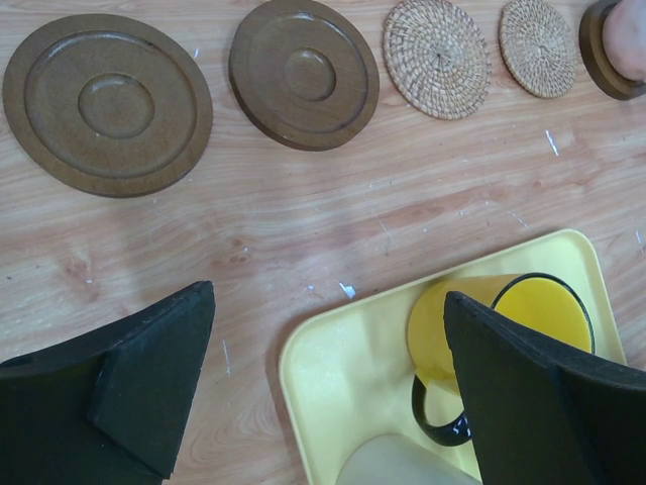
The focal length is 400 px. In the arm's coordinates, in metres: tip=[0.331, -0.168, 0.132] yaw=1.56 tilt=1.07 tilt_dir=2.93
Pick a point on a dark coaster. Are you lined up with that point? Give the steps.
Dark coaster: at (304, 73)
Spot straight below the gripper: (266, 300)
Error right in the picture ≈ 0.016 m
Error up in the picture ≈ 0.160 m
Picture right, in the arm's axes = (cos(yaw), sin(yaw)) = (cos(1.56), sin(1.56)) = (0.011, 1.000)
Picture up, in the arm's axes = (-sin(yaw), cos(yaw)) = (-1.000, 0.011)
Move = error right · picture right + error up · picture up = 0.016 · (0.011, 1.000) + 0.160 · (-1.000, 0.011) = (-0.160, 0.018) m
New position = tip + move = (0.331, -0.168) + (-0.160, 0.018) = (0.171, -0.150) m
Distance to move = √((-0.160)² + 0.018²) = 0.161 m
Lined up (within 0.02 m)? 0.161 ≥ 0.02, so no
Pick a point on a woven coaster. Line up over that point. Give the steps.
Woven coaster: at (438, 65)
Spot straight below the gripper: (266, 300)
Error right in the picture ≈ 0.131 m
Error up in the picture ≈ 0.197 m
Picture right, in the arm's axes = (cos(yaw), sin(yaw)) = (cos(1.56), sin(1.56)) = (0.011, 1.000)
Picture up, in the arm's axes = (-sin(yaw), cos(yaw)) = (-1.000, 0.011)
Move = error right · picture right + error up · picture up = 0.131 · (0.011, 1.000) + 0.197 · (-1.000, 0.011) = (-0.196, 0.133) m
New position = tip + move = (0.331, -0.168) + (-0.196, 0.133) = (0.135, -0.035) m
Distance to move = √((-0.196)² + 0.133²) = 0.237 m
Lined up to begin with (within 0.02 m)? 0.237 ≥ 0.02, so no
